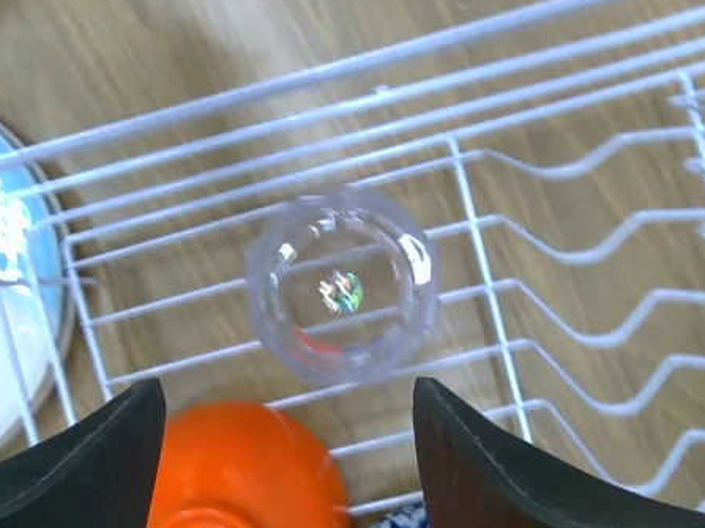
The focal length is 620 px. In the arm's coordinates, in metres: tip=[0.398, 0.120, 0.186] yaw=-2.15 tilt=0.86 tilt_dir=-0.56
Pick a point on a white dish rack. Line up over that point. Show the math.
White dish rack: pixel (702, 71)
Spot straight below the gripper: (298, 369)
Offset right in the picture ~ 0.197 m
Offset up in the picture ~ 0.135 m
Picture right, in the arm's axes = (cos(yaw), sin(yaw)) = (cos(-2.15), sin(-2.15)) = (-0.547, -0.837)
Picture up, in the arm's axes = (-sin(yaw), cos(yaw)) = (0.837, -0.547)
Move = offset right * picture right + offset up * picture up = 0.197 * (-0.547, -0.837) + 0.135 * (0.837, -0.547) = (0.005, -0.239) m
Target = tip + move = (0.398, 0.120) + (0.005, -0.239) = (0.403, -0.119) m
Distance to move = sqrt(0.005**2 + (-0.239)**2) = 0.239 m
Lined up before moving (within 0.02 m)? 0.239 >= 0.02, so no
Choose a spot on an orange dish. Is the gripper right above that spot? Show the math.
Orange dish: pixel (249, 517)
Spot straight below the gripper: (298, 369)
Offset right in the picture ~ -0.022 m
Offset up in the picture ~ -0.062 m
Picture right, in the arm's axes = (cos(yaw), sin(yaw)) = (cos(-2.15), sin(-2.15)) = (-0.547, -0.837)
Picture up, in the arm's axes = (-sin(yaw), cos(yaw)) = (0.837, -0.547)
Move = offset right * picture right + offset up * picture up = -0.022 * (-0.547, -0.837) + (-0.062) * (0.837, -0.547) = (-0.040, 0.052) m
Target = tip + move = (0.398, 0.120) + (-0.040, 0.052) = (0.358, 0.172) m
Distance to move = sqrt((-0.040)**2 + 0.052**2) = 0.066 m
Lined up (within 0.02 m)? 0.066 >= 0.02, so no
